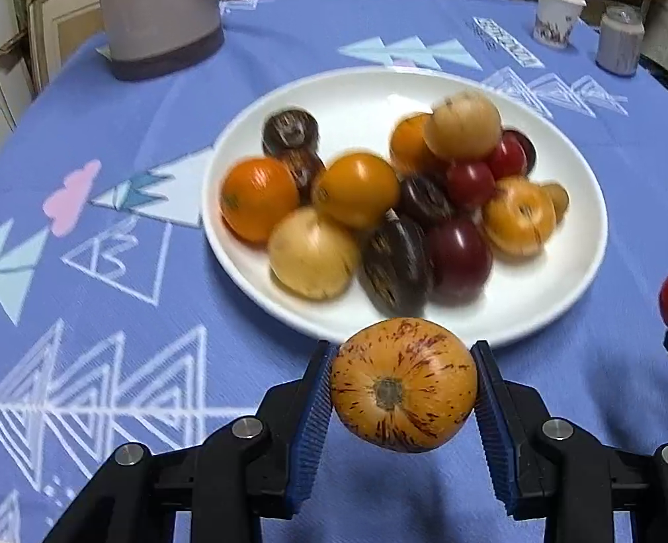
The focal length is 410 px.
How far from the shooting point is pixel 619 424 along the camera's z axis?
0.17 meters

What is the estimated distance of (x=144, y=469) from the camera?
0.228ft

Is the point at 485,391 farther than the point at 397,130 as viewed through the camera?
No

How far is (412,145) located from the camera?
240 mm

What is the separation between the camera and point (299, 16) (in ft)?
1.63

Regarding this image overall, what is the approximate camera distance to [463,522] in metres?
0.15

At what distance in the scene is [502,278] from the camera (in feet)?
0.72

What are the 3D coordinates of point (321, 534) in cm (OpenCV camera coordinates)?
(-1.0, 11.4, 15.1)

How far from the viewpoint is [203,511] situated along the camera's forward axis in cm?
6.0

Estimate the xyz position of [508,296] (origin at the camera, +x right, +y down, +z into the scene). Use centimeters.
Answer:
(9.6, 1.5, 21.0)

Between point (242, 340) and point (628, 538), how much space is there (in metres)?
0.23

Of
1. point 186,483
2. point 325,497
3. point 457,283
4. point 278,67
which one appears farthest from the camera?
point 278,67

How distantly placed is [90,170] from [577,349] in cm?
39.7

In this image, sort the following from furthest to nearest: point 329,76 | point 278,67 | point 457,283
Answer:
1. point 278,67
2. point 329,76
3. point 457,283

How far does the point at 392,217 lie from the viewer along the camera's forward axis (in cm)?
18.9

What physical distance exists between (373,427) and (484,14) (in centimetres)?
66.2

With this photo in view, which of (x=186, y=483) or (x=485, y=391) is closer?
(x=186, y=483)

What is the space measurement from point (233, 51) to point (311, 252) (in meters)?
0.38

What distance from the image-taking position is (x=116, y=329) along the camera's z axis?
216 millimetres

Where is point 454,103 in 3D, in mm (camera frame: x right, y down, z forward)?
(60, -87, 190)

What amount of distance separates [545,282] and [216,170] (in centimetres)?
20.9

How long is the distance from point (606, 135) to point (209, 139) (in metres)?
0.38

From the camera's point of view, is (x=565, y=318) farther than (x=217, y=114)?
No
